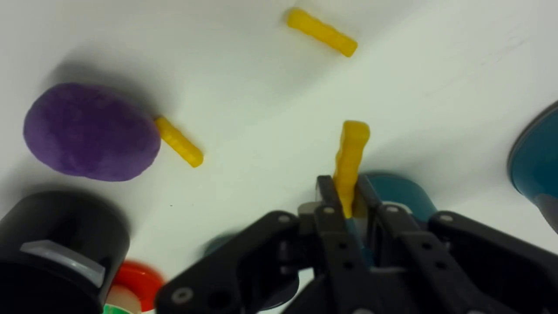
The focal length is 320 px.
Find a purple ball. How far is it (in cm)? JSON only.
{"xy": [92, 136], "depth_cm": 20.4}
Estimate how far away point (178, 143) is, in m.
0.266
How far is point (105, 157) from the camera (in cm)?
21.0
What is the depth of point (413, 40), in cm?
23.9
